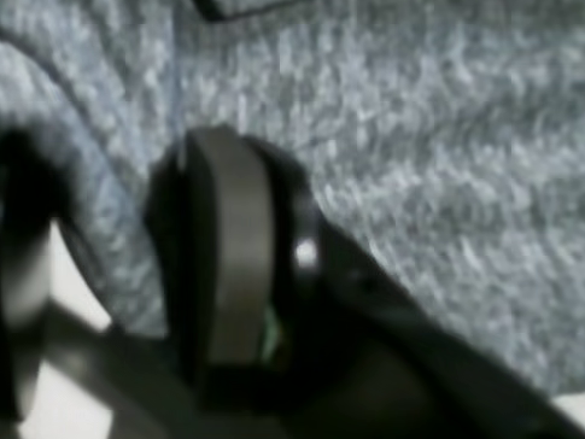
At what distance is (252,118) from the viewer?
0.399 ft

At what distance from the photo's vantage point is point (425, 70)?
130 millimetres

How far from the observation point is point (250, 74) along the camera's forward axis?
0.122 metres

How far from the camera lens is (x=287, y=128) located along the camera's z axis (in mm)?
123

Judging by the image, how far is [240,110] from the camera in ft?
0.397

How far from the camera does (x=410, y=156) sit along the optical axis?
13.0 cm

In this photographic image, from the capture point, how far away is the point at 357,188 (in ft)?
0.415
